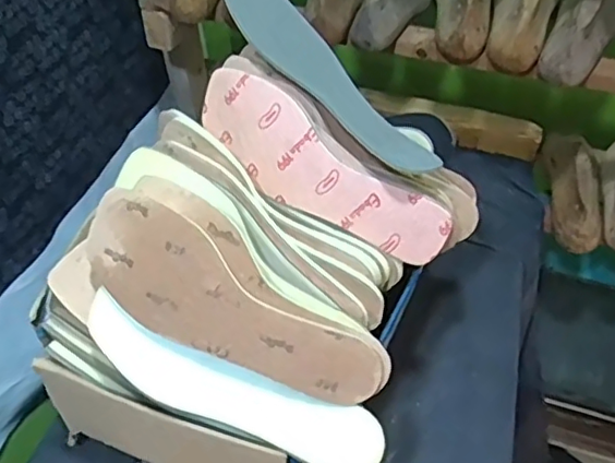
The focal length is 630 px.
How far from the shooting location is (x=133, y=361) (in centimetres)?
47.6

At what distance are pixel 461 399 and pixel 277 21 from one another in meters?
0.417

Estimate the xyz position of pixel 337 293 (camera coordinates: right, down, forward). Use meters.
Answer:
(0.024, 0.049, 0.502)

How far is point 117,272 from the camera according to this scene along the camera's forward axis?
46.8 cm

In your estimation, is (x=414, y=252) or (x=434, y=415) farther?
(x=434, y=415)

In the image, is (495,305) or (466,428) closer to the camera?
(466,428)

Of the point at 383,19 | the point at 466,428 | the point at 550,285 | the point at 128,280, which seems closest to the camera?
the point at 128,280

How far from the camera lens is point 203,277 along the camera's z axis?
449 millimetres

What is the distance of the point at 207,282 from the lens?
449mm

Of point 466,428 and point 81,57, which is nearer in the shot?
point 466,428

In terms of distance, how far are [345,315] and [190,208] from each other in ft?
0.471

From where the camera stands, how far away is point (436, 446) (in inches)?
24.75

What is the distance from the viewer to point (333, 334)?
447 mm

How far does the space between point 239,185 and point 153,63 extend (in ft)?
1.913

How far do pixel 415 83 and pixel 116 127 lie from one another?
565 millimetres

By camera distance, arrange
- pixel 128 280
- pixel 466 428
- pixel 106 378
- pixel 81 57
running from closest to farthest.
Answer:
pixel 128 280
pixel 106 378
pixel 466 428
pixel 81 57

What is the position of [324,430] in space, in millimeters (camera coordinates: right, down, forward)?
(12, 145, 460)

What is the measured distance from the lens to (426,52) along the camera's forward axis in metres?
0.737

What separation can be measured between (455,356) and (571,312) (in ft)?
1.443

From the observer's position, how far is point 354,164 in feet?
1.714

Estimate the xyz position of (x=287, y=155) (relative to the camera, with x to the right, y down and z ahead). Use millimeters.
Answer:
(-17, -64, 531)

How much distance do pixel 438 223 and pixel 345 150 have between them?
9.8cm

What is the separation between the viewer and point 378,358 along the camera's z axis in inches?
18.03
